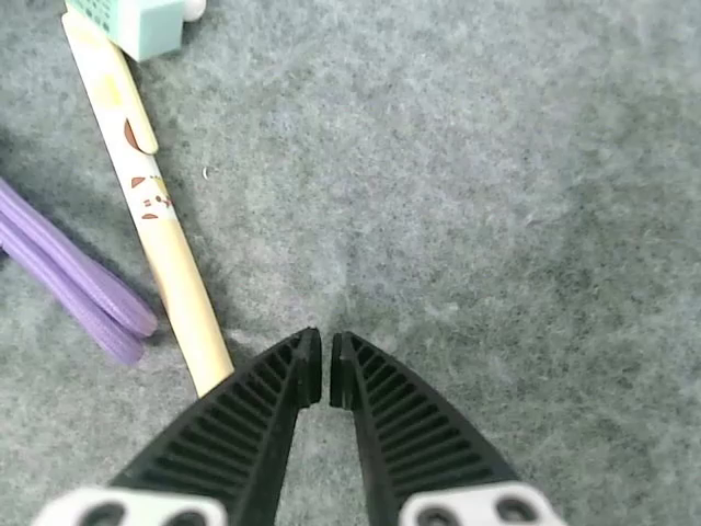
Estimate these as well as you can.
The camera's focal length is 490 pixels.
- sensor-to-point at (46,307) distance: 5.5 inches.
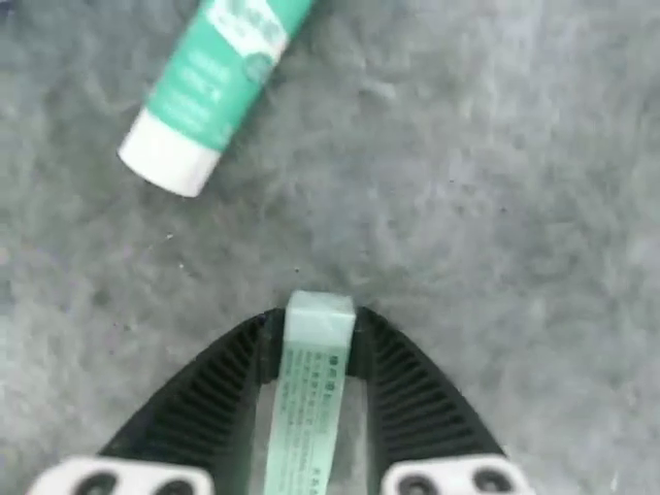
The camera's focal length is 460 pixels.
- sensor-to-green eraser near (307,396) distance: 4.6 inches.
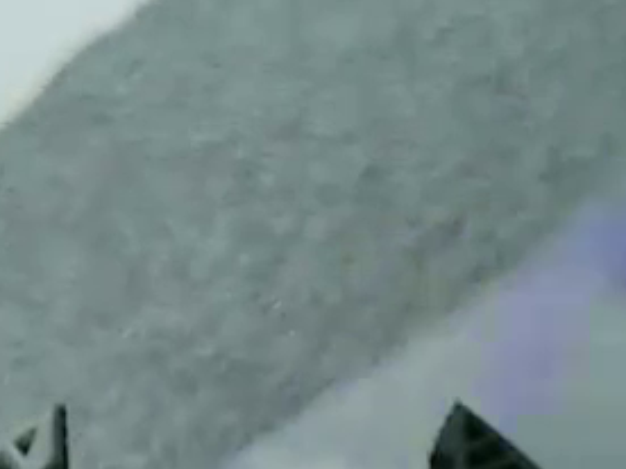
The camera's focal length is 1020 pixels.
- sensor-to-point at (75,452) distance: 14.8 inches.
